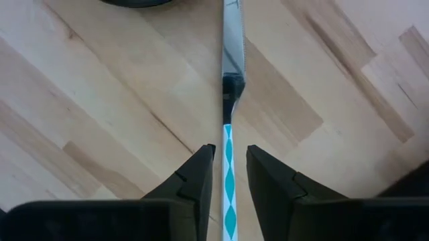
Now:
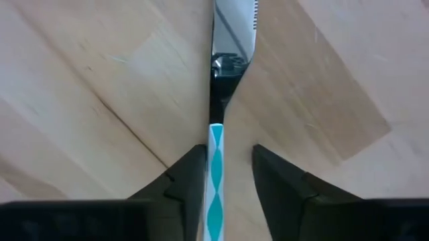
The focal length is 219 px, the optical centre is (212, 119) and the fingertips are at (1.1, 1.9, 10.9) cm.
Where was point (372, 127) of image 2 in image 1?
[312, 121]
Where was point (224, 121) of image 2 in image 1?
[231, 122]
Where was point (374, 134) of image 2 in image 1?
[314, 125]
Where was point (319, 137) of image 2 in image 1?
[283, 129]
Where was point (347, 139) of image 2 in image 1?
[299, 129]
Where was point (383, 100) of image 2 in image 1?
[316, 105]
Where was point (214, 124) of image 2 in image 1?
[226, 124]
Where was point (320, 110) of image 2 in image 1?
[282, 112]
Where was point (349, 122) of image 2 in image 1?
[299, 119]
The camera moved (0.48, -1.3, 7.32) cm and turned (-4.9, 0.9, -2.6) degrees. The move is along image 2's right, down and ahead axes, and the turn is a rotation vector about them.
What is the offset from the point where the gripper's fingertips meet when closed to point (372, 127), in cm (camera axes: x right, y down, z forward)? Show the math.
In image 1: (312, 121)
Lens distortion: small
With the camera's turn undone = (312, 121) rotated by (4.9, -0.9, 2.6) degrees = (308, 107)
Shift in x = 308 - 372 = -64 px
Pixels from centre = 308 - 212 = 96 px
Depth = (focal length * move right - pixels from centre * move ahead) / shift = (219 * 0.48 - 96 * 7.32) / (-64) = (105.12 - 702.72) / (-64) = -597.6 / (-64) = 9.3 cm
Right of the camera = (x - centre x) * depth / focal length = (372 - 212) * 9.3 / 219 = 6.8 cm
Down from the camera = (y - centre y) * depth / focal length = (127 - 119) * 9.3 / 219 = 0.3 cm
From the fingertips = (right, down, depth) - fingertips = (6.8, 0.3, 9.3) - (1.1, 1.9, 10.9) = (5.7, -1.6, -1.6) cm
If I closed now, would that point be between the fingertips? no
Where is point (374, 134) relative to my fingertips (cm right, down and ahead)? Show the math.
In image 1: (314, 125)
Lens distortion: small
With the camera's turn undone = (314, 125) rotated by (4.9, -0.9, 2.6) degrees = (310, 111)
Shift in x = 310 - 374 = -64 px
Pixels from centre = 310 - 212 = 98 px
Depth = (focal length * move right - pixels from centre * move ahead) / shift = (219 * 0.48 - 98 * 7.32) / (-64) = (105.12 - 717.36) / (-64) = -612.24 / (-64) = 9.6 cm
Right of the camera = (x - centre x) * depth / focal length = (374 - 212) * 9.6 / 219 = 7.1 cm
Down from the camera = (y - centre y) * depth / focal length = (134 - 119) * 9.6 / 219 = 0.7 cm
From the fingertips = (right, down, depth) - fingertips = (7.1, 0.7, 9.6) - (1.1, 1.9, 10.9) = (6.0, -1.2, -1.3) cm
If I closed now, would that point be between the fingertips? no
